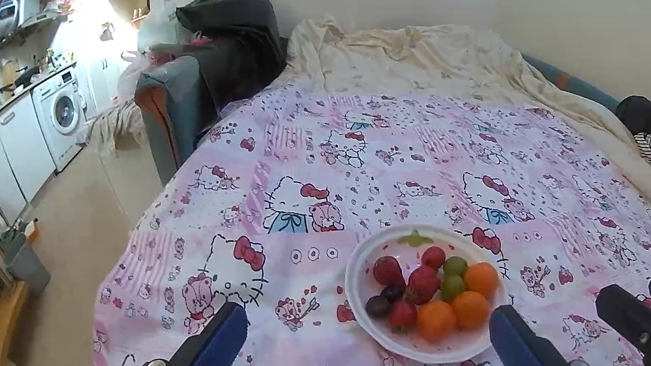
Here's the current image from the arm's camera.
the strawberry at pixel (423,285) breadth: 1.4 inches
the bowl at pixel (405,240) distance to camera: 15.1 inches
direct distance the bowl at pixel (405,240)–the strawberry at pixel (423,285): 3.4 inches
